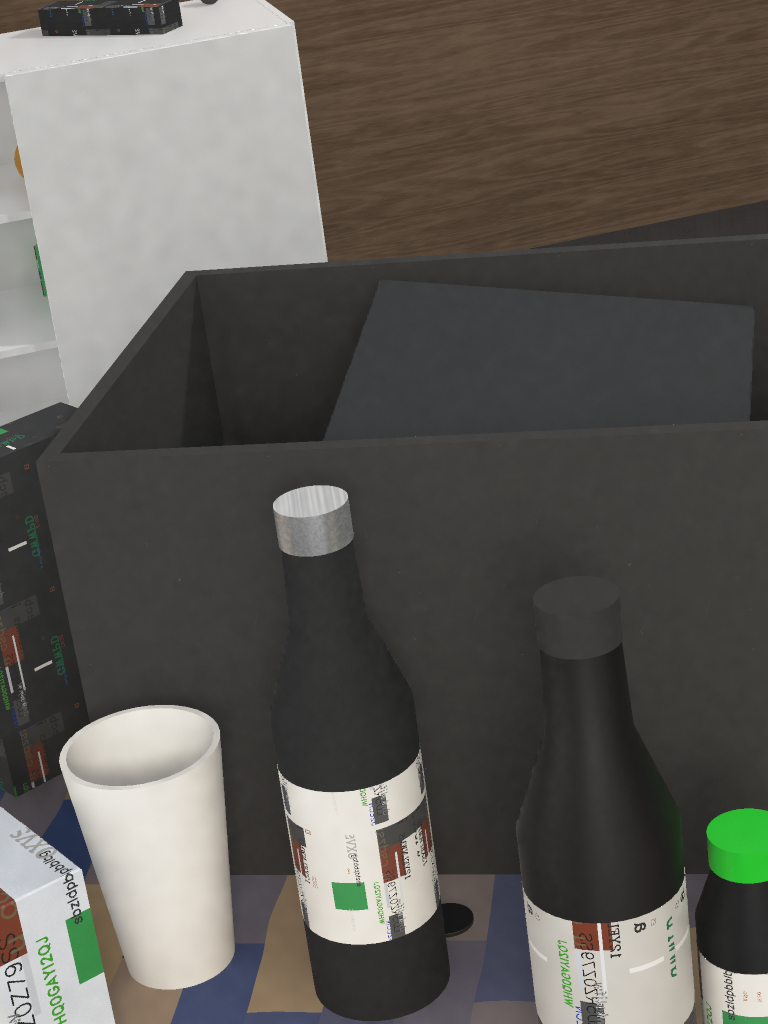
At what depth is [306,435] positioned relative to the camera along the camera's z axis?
1.191 m

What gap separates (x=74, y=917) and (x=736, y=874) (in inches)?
10.66

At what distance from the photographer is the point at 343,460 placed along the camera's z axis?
91.3cm

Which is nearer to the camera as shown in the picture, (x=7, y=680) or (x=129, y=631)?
(x=129, y=631)

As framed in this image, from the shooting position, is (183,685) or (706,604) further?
(183,685)

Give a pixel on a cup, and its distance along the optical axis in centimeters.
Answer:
(157,838), 90.0 centimeters

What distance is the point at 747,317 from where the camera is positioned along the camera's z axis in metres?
1.075

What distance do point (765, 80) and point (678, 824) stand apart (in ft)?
13.255

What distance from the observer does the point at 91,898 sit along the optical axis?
1015 millimetres

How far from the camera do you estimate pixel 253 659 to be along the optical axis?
3.163ft

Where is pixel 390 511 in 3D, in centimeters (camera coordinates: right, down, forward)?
(0.3, 0.0, 92.0)

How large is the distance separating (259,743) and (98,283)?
71.21 inches

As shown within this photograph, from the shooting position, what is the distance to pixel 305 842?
0.876m

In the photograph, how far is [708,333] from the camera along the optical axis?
1062mm

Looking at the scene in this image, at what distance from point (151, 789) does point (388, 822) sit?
0.335 feet

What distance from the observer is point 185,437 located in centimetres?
113.0

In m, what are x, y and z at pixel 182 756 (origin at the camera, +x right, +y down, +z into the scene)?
(-0.091, 0.110, 0.952)

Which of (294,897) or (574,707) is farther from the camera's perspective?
(294,897)
